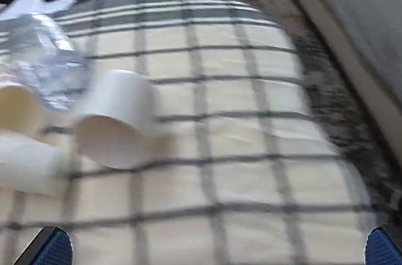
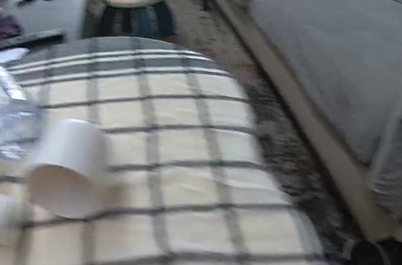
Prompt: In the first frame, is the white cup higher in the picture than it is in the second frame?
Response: yes

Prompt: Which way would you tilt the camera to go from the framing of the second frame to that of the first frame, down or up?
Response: down

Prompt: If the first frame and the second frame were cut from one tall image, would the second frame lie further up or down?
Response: up

